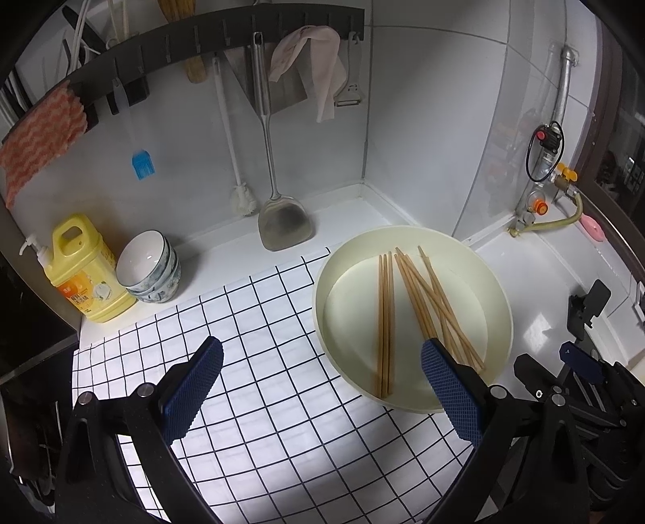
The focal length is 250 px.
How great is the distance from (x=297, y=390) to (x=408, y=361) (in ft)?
0.504

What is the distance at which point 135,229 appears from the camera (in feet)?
1.172

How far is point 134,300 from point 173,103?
0.365 m

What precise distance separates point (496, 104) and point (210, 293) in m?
0.507

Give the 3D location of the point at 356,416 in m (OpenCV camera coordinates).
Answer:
(0.044, 0.190, 0.277)

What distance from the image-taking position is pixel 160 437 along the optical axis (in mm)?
46

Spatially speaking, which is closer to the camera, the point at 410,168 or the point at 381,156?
the point at 410,168

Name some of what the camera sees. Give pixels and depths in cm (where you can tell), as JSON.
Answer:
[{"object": "grid mat", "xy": [258, 321], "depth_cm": 36.7}, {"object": "checked mat", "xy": [250, 354], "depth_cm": 33.3}, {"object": "spatula", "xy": [281, 218], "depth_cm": 41.7}, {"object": "rack", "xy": [225, 37]}, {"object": "soap jug", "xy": [84, 271]}]

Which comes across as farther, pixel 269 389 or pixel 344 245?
pixel 344 245

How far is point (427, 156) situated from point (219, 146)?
0.347m

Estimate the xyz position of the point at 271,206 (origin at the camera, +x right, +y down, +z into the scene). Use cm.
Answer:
(-8.7, -10.7, 40.7)

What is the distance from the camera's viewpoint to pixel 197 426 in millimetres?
259

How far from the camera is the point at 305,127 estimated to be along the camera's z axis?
0.397m

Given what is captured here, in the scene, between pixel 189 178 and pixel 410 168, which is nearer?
pixel 189 178

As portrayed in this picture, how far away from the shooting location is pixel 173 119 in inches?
10.79

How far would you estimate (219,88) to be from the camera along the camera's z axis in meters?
0.272

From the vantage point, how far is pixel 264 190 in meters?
0.449

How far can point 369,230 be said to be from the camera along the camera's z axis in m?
0.376
